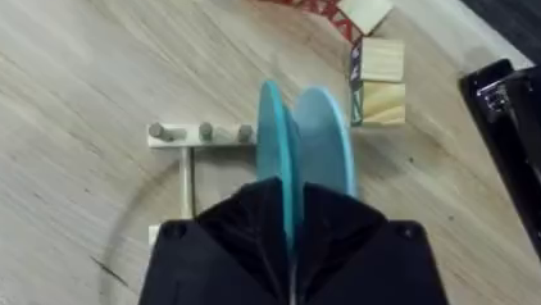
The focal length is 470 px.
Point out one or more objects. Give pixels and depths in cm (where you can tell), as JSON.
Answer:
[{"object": "dish rack", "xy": [204, 136], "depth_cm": 30.2}, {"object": "turquoise plate", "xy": [301, 141]}]

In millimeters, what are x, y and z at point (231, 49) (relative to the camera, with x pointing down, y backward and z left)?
(-74, -338, 28)

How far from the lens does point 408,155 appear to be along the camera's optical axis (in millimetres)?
347

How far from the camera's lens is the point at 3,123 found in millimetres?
320

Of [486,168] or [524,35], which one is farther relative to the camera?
[524,35]

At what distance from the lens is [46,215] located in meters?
0.320

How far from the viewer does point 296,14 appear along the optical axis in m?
0.344

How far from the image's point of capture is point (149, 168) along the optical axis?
0.328 m

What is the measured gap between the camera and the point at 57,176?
322mm

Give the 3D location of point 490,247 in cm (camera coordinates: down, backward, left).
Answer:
(7.3, -35.0, -16.8)

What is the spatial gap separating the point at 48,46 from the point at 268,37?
15.1cm

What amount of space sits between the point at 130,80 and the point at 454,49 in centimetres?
24.1

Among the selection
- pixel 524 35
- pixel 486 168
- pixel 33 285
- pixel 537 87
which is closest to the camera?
pixel 537 87

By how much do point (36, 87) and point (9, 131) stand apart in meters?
0.034

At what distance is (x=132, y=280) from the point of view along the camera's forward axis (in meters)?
0.323

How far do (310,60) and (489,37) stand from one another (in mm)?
142

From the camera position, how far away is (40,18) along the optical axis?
326 millimetres

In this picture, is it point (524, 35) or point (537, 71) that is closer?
point (537, 71)
